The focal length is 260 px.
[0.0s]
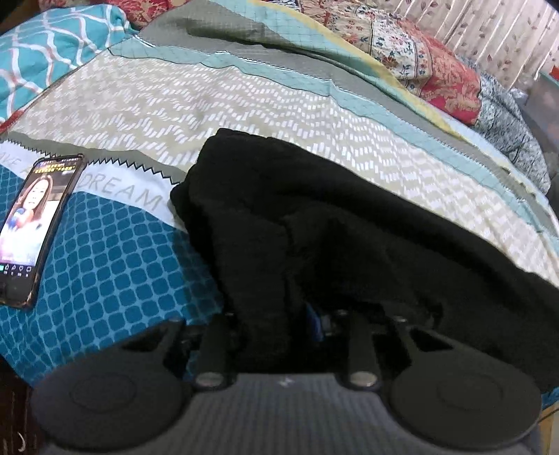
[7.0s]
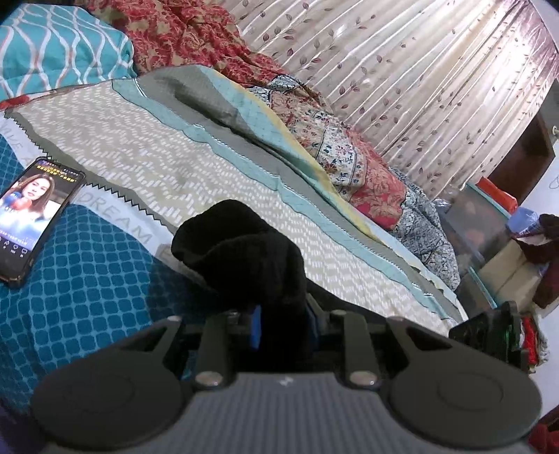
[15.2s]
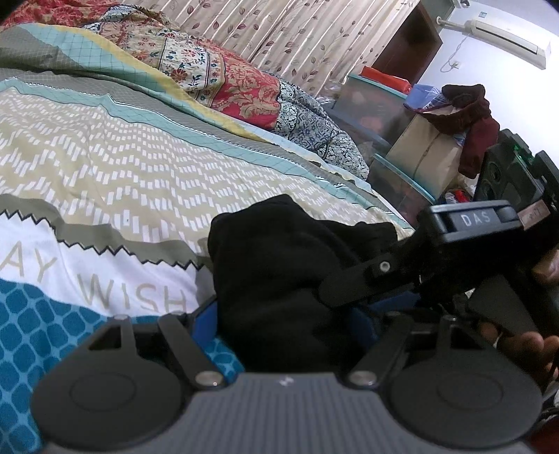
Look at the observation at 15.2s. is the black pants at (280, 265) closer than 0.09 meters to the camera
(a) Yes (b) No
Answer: b
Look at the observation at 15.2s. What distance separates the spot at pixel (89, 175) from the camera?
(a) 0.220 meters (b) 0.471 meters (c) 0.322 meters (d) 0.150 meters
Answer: d
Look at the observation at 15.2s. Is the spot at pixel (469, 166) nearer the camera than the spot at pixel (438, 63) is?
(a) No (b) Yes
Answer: b
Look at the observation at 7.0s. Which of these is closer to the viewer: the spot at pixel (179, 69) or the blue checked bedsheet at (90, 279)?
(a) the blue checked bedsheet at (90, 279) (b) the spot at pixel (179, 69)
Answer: a
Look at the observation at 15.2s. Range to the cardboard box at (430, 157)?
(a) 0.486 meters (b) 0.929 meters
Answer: b
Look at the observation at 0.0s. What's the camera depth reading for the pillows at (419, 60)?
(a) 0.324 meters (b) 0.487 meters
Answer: b
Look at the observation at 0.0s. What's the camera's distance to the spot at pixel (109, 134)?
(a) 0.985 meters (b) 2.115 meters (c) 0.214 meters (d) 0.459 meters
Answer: c
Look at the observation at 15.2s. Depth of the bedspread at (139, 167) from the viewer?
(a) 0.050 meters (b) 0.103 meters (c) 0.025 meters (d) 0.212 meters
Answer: d
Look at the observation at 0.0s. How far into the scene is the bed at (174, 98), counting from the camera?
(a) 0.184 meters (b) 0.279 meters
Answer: b
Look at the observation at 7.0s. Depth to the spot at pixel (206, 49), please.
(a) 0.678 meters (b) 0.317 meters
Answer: a
